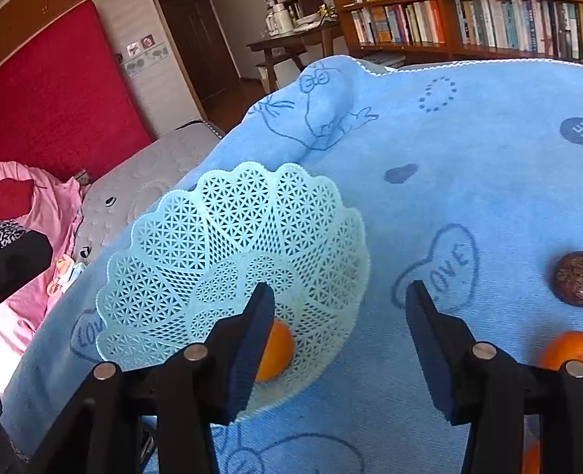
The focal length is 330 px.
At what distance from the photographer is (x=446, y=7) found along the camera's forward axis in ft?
3.276

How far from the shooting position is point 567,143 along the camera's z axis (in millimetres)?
228

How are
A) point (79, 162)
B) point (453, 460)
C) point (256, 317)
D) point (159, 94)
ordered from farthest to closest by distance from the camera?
point (159, 94) → point (79, 162) → point (453, 460) → point (256, 317)

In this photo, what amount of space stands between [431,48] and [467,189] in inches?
54.43

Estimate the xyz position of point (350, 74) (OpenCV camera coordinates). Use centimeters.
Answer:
(8.2, -24.0, 43.2)

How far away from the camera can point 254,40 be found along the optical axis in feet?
12.230

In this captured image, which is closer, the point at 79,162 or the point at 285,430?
the point at 285,430

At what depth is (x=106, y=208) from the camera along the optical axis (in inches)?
64.85

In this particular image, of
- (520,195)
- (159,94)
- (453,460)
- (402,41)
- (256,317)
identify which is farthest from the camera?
(159,94)

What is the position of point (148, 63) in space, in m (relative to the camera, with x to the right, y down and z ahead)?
(-1.652, -1.825, 2.944)

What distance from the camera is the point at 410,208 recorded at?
26.3 centimetres

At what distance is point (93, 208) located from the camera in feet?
5.755

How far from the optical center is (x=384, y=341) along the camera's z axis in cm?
19.5

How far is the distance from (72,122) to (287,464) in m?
3.406

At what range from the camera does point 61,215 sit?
1643 mm

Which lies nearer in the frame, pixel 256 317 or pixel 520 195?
pixel 256 317

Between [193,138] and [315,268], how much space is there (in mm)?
1959

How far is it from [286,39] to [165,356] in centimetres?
217.1

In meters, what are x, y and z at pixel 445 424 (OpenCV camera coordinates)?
(0.079, 0.107, 0.143)

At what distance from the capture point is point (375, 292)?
0.224 m

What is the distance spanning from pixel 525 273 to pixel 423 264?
77 millimetres

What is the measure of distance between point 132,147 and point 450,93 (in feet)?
10.645

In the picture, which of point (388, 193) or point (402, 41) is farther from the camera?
point (402, 41)
